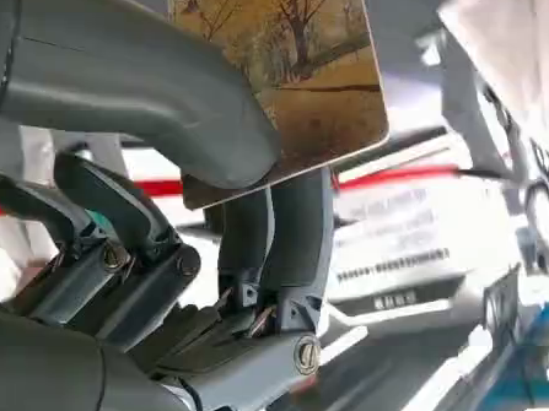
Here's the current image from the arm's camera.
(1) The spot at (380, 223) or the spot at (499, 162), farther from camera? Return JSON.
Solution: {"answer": "spot at (380, 223)"}
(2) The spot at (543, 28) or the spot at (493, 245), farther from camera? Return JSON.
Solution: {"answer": "spot at (493, 245)"}
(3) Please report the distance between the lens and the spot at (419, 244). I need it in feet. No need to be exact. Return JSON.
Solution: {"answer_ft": 25}
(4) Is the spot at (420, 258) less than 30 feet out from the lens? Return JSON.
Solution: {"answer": true}
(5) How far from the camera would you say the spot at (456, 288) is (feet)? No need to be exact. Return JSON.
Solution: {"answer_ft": 24}
